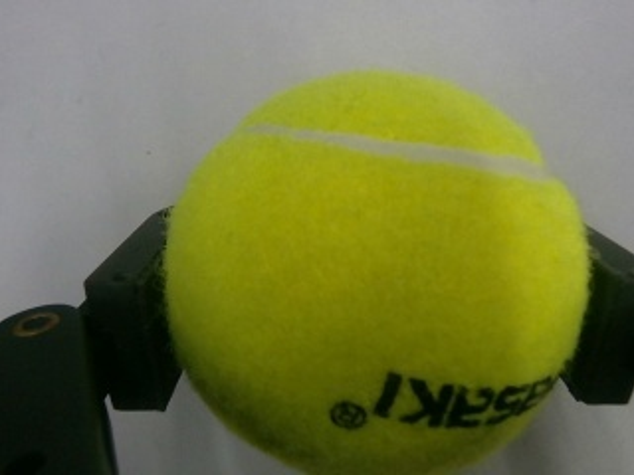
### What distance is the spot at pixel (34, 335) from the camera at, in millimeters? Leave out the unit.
68

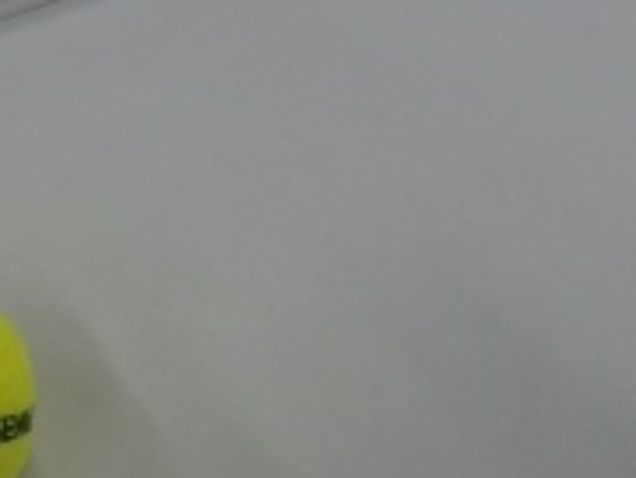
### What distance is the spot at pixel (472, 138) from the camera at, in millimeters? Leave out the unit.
308

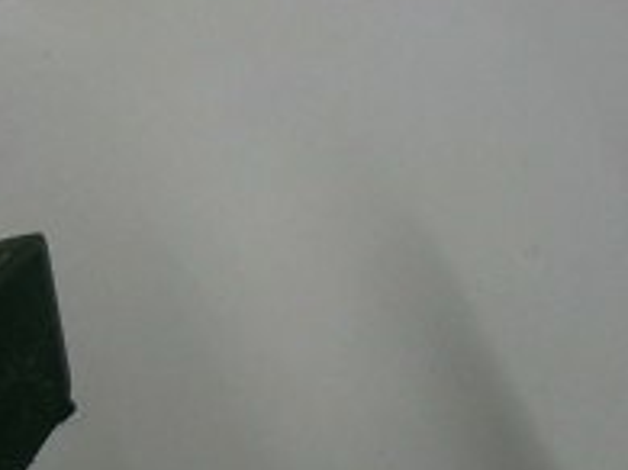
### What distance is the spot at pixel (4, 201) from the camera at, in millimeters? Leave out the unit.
199

